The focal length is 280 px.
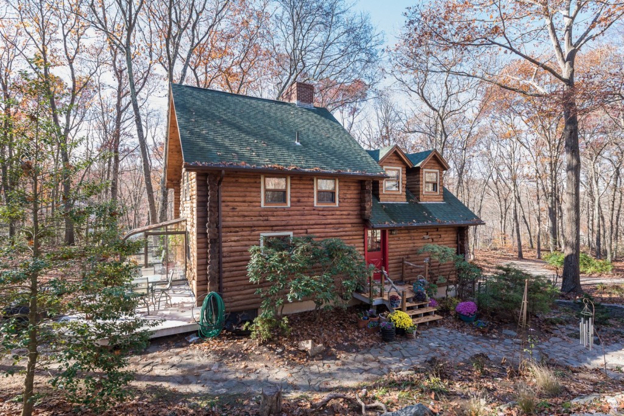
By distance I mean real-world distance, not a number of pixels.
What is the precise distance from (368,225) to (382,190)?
7.68 ft

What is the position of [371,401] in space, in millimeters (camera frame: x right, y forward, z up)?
(1115, 5301, -3636)

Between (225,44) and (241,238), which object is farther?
(225,44)

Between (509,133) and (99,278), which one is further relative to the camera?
(509,133)

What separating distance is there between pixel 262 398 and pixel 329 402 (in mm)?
1285

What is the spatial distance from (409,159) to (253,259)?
31.5 ft

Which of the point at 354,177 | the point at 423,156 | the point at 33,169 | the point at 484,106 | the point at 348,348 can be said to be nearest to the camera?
the point at 33,169

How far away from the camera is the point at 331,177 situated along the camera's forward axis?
1059 centimetres

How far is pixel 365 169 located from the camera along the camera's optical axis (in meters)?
11.0

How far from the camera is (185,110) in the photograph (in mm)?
10102

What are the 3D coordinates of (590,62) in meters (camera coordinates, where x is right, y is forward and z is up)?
(17.45, 17.69, 9.12)

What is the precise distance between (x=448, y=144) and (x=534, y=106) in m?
9.59

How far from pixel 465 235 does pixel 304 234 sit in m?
8.32

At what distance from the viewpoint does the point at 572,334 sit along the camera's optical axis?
358 inches

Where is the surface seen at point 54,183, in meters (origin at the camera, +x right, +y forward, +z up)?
(-4.36, 4.78, 0.42)

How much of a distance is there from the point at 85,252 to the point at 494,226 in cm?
5168

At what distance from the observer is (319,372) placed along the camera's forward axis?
22.4ft

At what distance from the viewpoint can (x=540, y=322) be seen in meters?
10.0

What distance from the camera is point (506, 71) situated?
19297 millimetres

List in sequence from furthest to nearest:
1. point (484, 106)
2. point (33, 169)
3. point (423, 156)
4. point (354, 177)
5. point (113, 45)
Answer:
1. point (484, 106)
2. point (113, 45)
3. point (423, 156)
4. point (354, 177)
5. point (33, 169)

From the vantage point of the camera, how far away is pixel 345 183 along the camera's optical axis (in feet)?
35.8

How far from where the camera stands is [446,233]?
43.4ft

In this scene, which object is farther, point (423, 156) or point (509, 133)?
point (509, 133)
